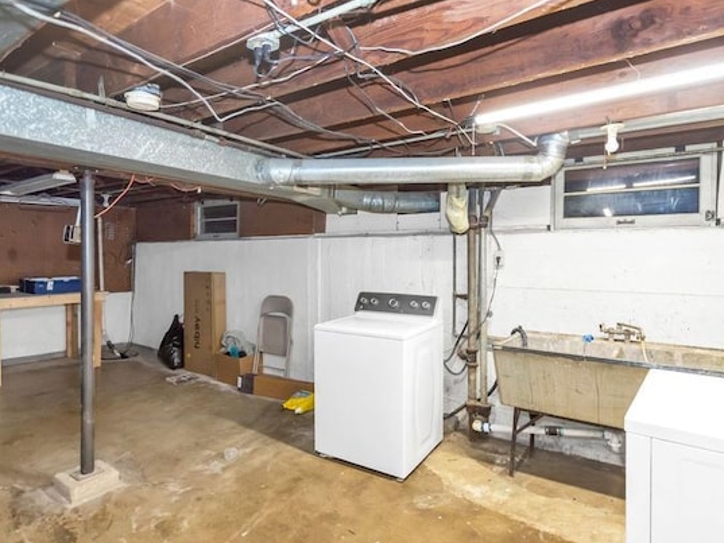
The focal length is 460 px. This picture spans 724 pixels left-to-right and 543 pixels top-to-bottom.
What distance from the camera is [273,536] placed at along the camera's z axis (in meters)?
2.33

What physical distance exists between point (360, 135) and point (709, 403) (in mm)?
2017

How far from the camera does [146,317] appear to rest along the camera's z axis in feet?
20.9

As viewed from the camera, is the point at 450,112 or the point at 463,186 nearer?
the point at 450,112

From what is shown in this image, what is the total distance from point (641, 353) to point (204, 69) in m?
3.01

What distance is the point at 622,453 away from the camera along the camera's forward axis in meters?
3.13

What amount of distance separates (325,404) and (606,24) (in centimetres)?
261

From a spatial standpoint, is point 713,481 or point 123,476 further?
point 123,476

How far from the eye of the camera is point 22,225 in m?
5.45

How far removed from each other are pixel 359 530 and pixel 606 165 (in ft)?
8.83

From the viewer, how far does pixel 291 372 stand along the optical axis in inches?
187

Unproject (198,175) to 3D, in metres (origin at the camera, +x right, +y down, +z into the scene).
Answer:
(-0.88, -0.51, 2.44)

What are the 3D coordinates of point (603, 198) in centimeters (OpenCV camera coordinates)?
(164, -50, 322)

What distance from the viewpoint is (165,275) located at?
241 inches

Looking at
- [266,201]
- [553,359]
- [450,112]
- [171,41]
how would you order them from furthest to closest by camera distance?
[266,201], [553,359], [450,112], [171,41]

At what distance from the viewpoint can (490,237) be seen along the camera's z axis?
11.8ft

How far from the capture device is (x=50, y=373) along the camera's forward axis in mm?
5097

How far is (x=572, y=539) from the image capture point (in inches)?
92.9

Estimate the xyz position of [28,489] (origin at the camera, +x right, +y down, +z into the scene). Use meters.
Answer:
(-2.02, 1.32, 2.70)

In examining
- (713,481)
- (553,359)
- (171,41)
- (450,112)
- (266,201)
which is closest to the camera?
(713,481)

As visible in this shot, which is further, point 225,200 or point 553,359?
point 225,200

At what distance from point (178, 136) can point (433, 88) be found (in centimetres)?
126

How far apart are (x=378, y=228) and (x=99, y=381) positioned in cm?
346
